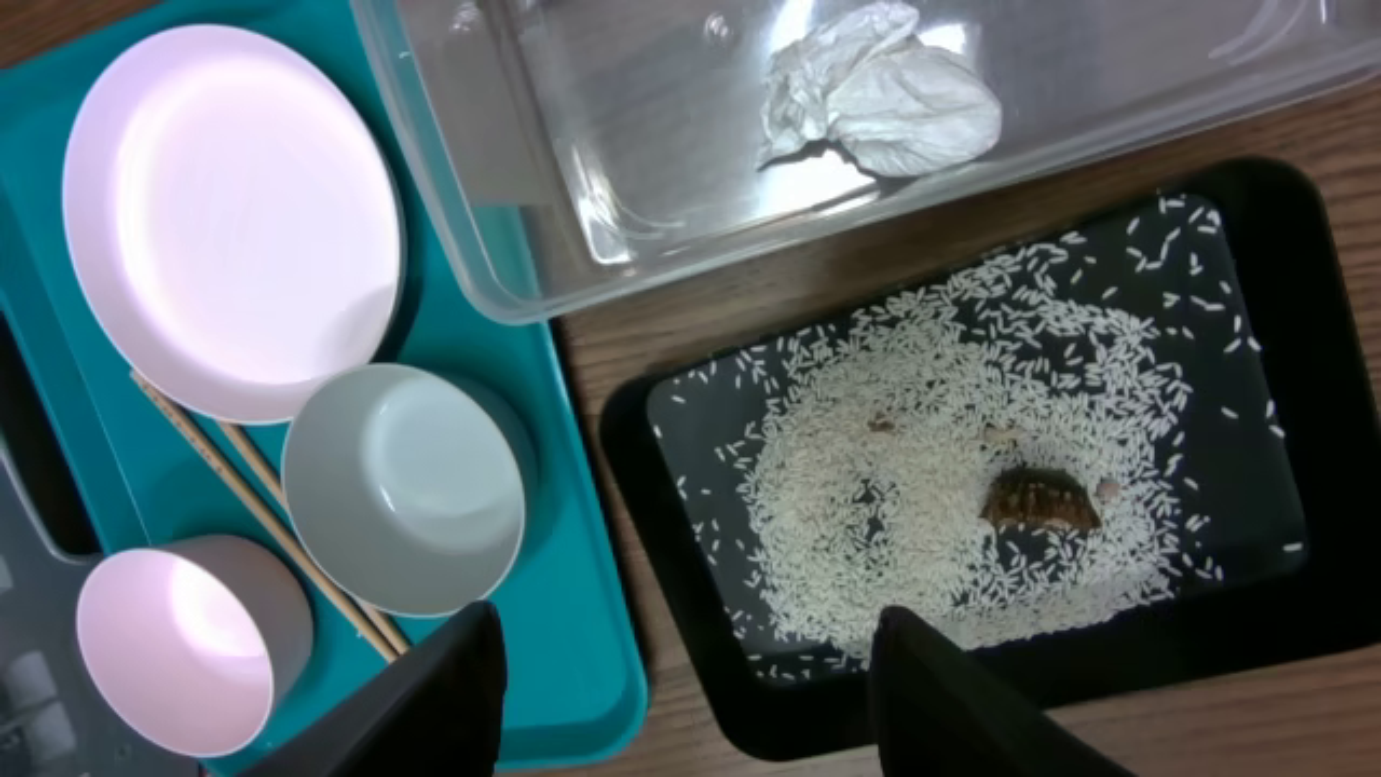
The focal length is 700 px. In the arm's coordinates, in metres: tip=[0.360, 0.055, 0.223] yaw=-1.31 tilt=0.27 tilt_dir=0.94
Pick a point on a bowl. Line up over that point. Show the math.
Bowl: at (400, 452)
Where the gripper would land: (776, 356)
Gap right in the picture: about -0.189 m
Gap up in the picture: about -0.055 m
Picture right, in the arm's axes = (cos(yaw), sin(yaw)) = (cos(-1.31), sin(-1.31)) = (0.258, -0.966)
Picture up, in the arm's axes = (-sin(yaw), cos(yaw)) = (0.966, 0.258)
Move = gap right * picture right + gap up * picture up = -0.189 * (0.258, -0.966) + (-0.055) * (0.966, 0.258) = (-0.102, 0.168) m
New position = tip + move = (0.360, 0.055) + (-0.102, 0.168) = (0.258, 0.223) m
Length of the move = sqrt((-0.102)^2 + 0.168^2) = 0.197 m
Lined up already (within 0.02 m)? 0.197 >= 0.02, so no
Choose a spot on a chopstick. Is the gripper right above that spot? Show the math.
Chopstick: at (175, 413)
Where the gripper would land: (776, 356)
Gap right in the picture: about -0.323 m
Gap up in the picture: about -0.041 m
Picture right, in the arm's axes = (cos(yaw), sin(yaw)) = (cos(-1.31), sin(-1.31)) = (0.258, -0.966)
Picture up, in the arm's axes = (-sin(yaw), cos(yaw)) = (0.966, 0.258)
Move = gap right * picture right + gap up * picture up = -0.323 * (0.258, -0.966) + (-0.041) * (0.966, 0.258) = (-0.123, 0.301) m
New position = tip + move = (0.360, 0.055) + (-0.123, 0.301) = (0.237, 0.356) m
Length of the move = sqrt((-0.123)^2 + 0.301^2) = 0.325 m
Lined up (within 0.02 m)? 0.325 >= 0.02, so no
